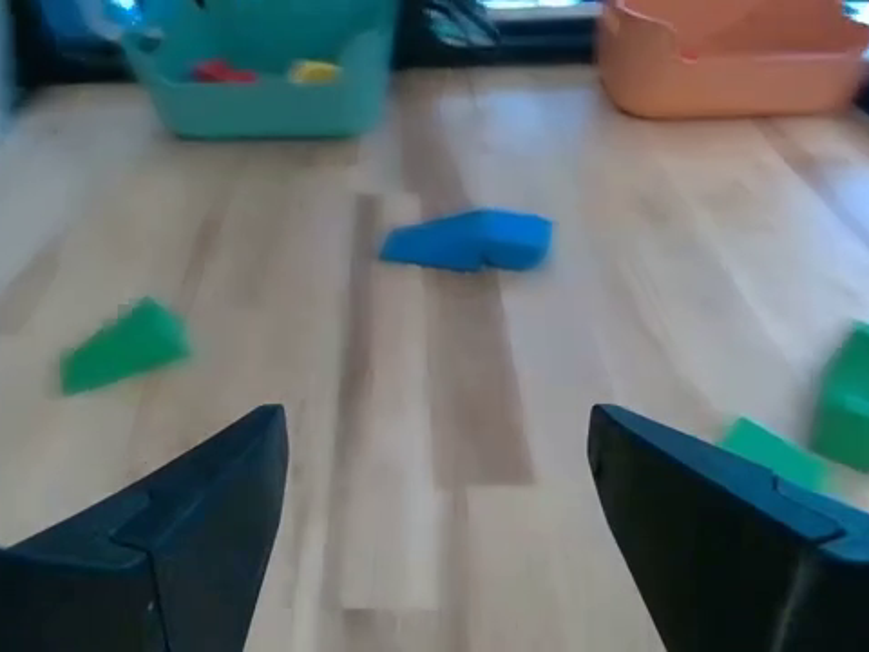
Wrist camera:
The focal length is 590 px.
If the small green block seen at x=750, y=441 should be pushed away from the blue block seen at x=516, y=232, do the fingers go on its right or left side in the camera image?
left
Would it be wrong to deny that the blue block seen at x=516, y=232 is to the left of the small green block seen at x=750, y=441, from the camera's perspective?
yes
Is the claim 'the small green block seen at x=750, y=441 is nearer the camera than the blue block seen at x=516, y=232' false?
no
